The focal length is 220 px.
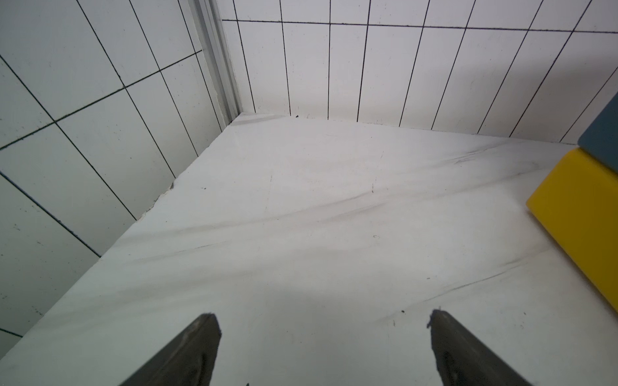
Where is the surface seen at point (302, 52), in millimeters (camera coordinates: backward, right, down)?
(-378, -11, -223)

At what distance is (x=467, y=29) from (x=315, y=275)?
0.37 metres

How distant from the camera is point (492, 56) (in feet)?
1.03

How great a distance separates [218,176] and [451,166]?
1.035ft

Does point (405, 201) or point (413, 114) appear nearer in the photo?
point (405, 201)

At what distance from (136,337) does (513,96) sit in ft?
1.75

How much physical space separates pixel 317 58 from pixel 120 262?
0.37 metres

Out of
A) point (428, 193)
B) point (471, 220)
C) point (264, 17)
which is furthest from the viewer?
point (264, 17)

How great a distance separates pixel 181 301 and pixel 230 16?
1.337 ft

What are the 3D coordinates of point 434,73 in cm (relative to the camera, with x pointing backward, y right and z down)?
(-34.3, 19.7, -17.5)

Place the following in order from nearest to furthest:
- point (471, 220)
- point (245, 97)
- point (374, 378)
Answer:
point (374, 378) < point (471, 220) < point (245, 97)

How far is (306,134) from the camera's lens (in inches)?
14.80

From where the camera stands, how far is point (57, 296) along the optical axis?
8.19 inches

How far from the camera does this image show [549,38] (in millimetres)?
288

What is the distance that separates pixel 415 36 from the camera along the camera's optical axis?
12.74 inches

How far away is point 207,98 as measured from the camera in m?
0.40

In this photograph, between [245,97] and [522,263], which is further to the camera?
[245,97]

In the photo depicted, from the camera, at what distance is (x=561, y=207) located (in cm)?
20.9

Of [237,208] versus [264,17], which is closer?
[237,208]

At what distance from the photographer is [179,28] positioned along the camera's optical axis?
340 millimetres

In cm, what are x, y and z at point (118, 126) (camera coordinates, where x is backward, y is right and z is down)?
(-27.2, -22.7, -7.4)

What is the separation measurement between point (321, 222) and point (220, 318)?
121 mm

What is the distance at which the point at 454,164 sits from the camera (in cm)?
30.0
